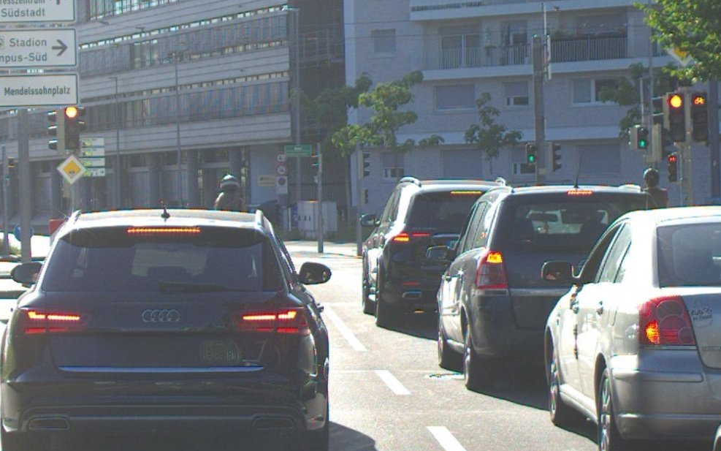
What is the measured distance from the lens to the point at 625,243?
1563cm

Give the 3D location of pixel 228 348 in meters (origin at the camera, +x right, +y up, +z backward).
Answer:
(-0.69, -0.64, -13.06)

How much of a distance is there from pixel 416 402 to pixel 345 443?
4.09 meters

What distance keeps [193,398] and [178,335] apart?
362mm

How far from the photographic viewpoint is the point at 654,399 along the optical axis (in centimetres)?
1313

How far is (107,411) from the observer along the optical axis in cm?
1299

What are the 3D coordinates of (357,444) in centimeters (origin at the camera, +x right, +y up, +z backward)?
(-2, -130, -1500)

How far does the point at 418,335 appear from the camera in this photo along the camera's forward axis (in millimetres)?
26650

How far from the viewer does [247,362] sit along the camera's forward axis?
1309 centimetres

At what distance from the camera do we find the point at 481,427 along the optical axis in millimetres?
15820

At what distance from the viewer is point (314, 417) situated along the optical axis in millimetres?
13108

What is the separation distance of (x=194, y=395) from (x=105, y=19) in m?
26.9

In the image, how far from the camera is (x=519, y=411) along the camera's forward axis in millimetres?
17047

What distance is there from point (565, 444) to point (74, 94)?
25.5 metres

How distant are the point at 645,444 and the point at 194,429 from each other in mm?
2467

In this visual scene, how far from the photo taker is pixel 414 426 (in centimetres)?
1607

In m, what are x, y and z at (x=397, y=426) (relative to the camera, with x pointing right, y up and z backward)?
(0.24, -1.29, -16.14)

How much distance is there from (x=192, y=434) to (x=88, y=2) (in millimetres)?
26920
